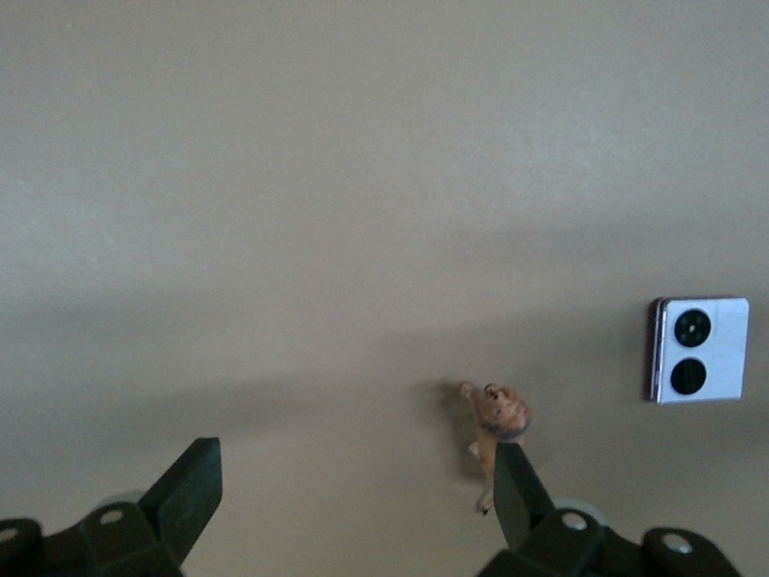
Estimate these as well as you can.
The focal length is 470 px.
Input: A person stands across from the camera looking straight at it. To that person, is the phone at 699,351 on the right or left side of the lion at 498,423?
A: left B: right
Output: A
Input: The phone at 699,351 would linger in the frame longest under a pan in which direction, left or right?
A: left B: right
Output: B
Input: Seen from the camera, would moving leftward make the gripper's sideways miss of the lion at 498,423 worse?
A: no B: yes
Output: B
